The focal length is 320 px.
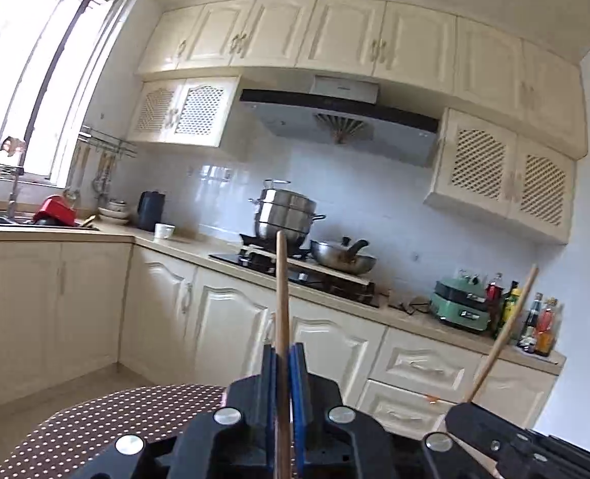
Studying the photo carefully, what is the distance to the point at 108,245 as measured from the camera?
1242mm

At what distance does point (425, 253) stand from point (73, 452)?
1.70 metres

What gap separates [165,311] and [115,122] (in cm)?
126.1

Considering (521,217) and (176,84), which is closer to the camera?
(521,217)

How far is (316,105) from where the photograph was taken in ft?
4.23

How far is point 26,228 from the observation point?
83.3cm

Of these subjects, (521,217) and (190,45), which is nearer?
(521,217)

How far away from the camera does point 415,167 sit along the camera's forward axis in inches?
64.79

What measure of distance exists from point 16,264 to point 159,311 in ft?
2.40

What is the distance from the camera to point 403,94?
1347mm

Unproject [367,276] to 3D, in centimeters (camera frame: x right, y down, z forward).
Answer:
(39.7, 19.8, 167.4)

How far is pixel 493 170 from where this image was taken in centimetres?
124.5

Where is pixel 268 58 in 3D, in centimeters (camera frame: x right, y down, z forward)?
(-12.6, -94.4, 143.6)

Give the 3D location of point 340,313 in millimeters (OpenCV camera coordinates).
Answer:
(171, 273, 1150)

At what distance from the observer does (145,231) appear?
173.0cm

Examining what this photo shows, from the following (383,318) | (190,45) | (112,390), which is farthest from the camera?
(190,45)

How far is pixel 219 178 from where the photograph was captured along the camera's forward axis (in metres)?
1.96

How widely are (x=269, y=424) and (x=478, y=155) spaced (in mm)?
1544

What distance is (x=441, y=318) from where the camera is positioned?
49.15 inches

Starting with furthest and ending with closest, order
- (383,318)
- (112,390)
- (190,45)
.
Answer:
(190,45), (112,390), (383,318)

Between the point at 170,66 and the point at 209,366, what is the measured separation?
1.71 meters

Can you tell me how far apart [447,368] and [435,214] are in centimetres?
86.8
